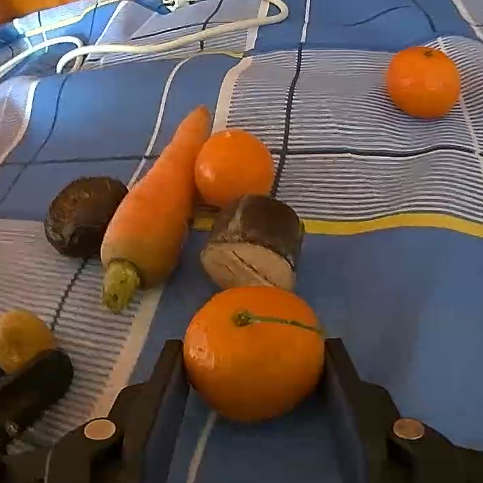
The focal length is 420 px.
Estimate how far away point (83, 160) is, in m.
0.23
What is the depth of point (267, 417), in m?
0.10
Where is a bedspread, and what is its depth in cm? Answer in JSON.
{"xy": [438, 333], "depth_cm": 12.1}
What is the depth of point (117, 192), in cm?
17.6
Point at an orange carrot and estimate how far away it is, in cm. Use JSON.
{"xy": [147, 230], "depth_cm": 14.9}
